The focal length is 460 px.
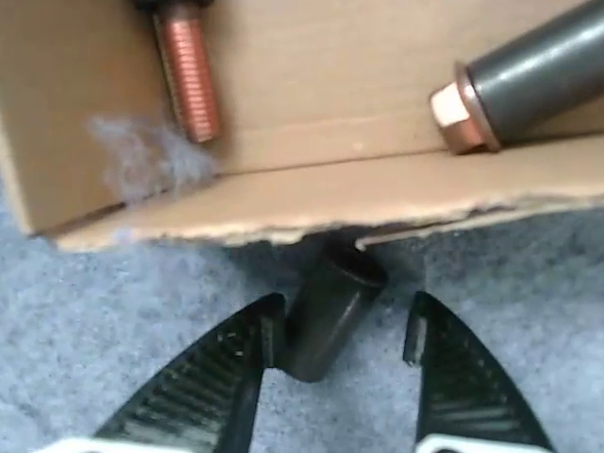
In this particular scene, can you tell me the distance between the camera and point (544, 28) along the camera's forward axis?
3.45 inches

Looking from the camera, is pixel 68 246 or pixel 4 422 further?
pixel 4 422

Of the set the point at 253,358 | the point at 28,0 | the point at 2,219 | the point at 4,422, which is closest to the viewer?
the point at 28,0

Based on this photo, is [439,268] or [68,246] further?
[439,268]

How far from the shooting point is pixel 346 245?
122mm

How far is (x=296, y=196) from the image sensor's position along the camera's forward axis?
0.090 meters

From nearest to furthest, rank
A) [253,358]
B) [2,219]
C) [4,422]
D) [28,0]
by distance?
[28,0]
[253,358]
[2,219]
[4,422]

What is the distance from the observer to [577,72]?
0.083m

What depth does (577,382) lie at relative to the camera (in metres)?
0.120

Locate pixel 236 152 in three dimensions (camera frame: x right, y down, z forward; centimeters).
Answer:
(-1.7, -1.9, 12.2)

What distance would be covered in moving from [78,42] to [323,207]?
0.060 metres

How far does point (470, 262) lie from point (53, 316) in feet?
0.422

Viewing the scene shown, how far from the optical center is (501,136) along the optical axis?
0.310 feet

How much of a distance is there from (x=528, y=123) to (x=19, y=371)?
0.566ft

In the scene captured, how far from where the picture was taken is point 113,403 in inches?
6.16

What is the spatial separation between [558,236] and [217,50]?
96 mm

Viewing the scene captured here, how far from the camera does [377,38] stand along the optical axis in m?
0.107

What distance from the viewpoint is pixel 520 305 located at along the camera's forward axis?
0.388 feet

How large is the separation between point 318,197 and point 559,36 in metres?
0.054

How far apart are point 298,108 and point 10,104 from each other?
6.1 centimetres

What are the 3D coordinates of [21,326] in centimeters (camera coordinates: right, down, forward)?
(-9.2, 3.3, 15.6)

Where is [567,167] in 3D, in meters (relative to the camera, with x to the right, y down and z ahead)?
(0.045, -0.010, 0.076)

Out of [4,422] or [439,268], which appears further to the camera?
[4,422]
